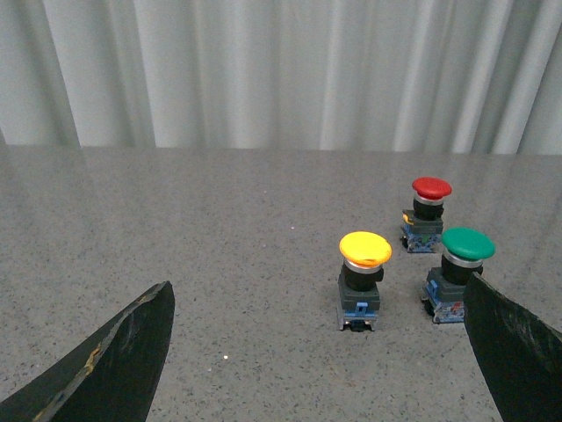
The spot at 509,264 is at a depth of 14.5 inches.
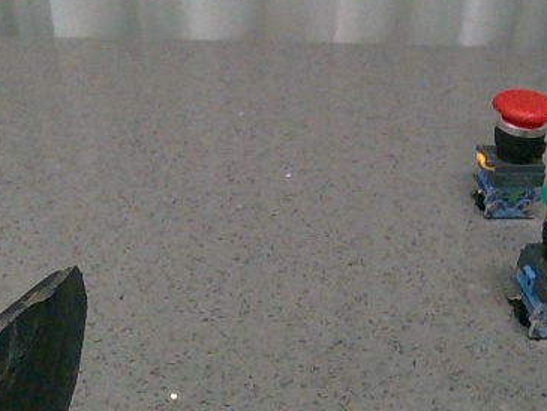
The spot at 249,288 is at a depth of 12.8 inches.
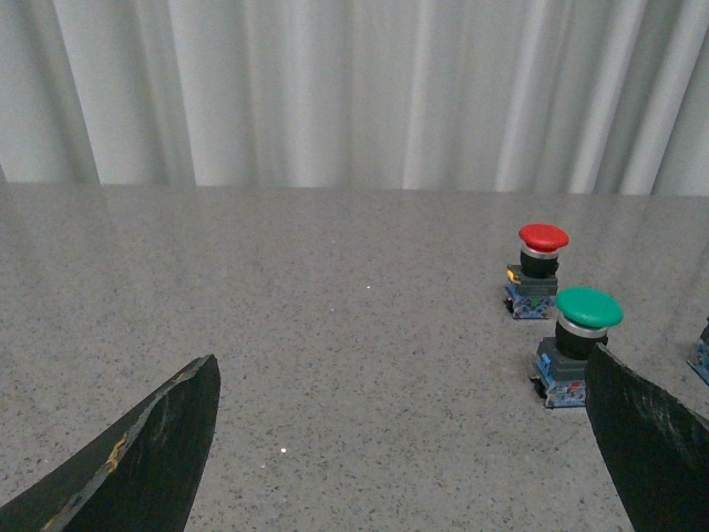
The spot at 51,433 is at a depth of 10.6 inches.
